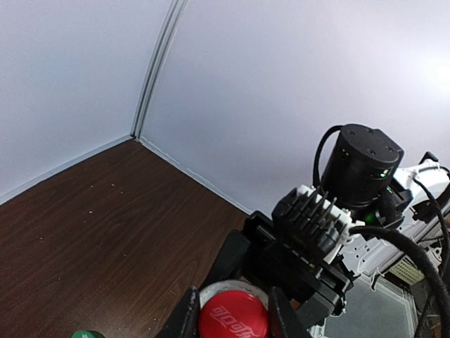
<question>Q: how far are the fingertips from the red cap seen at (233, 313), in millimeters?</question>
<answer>roughly 14mm</answer>
